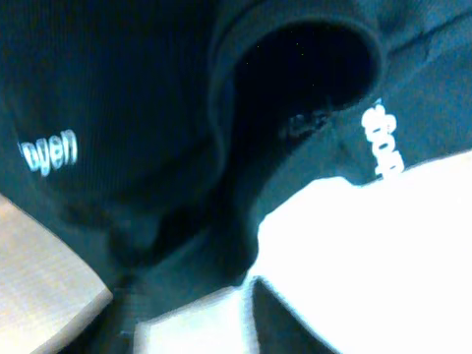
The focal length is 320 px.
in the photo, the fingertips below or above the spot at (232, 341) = above
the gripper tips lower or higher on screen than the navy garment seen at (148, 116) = lower
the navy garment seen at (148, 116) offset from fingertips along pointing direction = 5 cm
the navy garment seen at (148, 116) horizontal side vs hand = left
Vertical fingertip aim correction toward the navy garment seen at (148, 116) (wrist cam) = up
